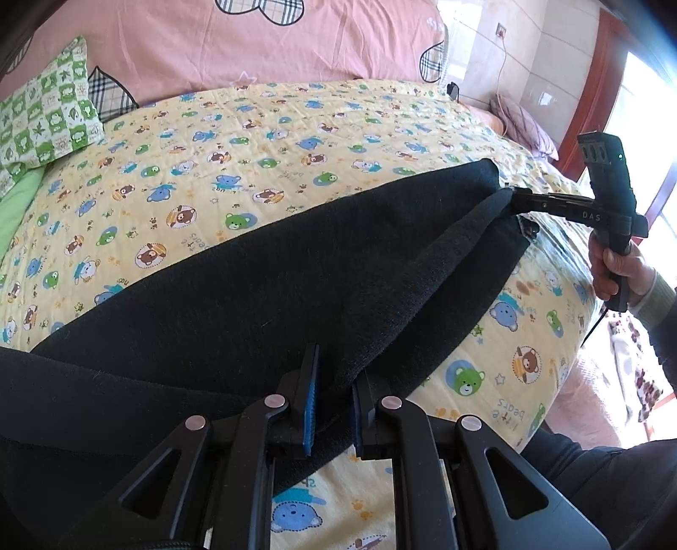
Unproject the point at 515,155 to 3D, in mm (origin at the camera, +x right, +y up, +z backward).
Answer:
(410, 288, -428)

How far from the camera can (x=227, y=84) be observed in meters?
0.39

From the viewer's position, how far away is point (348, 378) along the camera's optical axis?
0.09 metres

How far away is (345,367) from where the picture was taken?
0.10 metres

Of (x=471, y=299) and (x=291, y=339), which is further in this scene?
(x=471, y=299)

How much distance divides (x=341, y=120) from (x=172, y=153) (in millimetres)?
264

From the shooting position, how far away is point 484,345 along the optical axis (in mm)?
159

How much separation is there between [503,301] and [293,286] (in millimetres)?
163

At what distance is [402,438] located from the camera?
59mm

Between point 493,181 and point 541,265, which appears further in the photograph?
point 493,181

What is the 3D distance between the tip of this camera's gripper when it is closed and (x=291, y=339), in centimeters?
2.2

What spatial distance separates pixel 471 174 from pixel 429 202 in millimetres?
91

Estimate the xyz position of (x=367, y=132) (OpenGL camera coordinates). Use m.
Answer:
(0.053, 0.233, -0.351)

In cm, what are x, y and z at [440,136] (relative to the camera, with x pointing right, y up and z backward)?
(19.7, 27.1, -39.3)

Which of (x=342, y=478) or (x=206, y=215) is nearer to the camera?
(x=342, y=478)

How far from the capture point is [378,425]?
0.227ft

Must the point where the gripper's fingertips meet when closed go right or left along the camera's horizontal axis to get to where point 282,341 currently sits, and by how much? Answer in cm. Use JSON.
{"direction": "left", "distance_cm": 2.6}

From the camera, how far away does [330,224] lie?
0.17m

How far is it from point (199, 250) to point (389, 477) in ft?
0.71

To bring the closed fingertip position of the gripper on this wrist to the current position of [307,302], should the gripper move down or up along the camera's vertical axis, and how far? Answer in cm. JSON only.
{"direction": "up", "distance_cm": 2.4}

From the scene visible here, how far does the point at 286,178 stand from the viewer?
0.27m

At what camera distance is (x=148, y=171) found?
0.812 ft

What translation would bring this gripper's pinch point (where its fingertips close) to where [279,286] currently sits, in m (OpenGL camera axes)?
(-0.030, 0.034, -0.016)

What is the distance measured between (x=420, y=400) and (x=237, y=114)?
45.8 centimetres

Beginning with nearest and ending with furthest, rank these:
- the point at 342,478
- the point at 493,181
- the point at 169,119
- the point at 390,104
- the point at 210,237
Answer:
the point at 342,478 < the point at 210,237 < the point at 493,181 < the point at 169,119 < the point at 390,104

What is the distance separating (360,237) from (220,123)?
332mm

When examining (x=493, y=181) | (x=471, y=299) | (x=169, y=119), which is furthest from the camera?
(x=169, y=119)
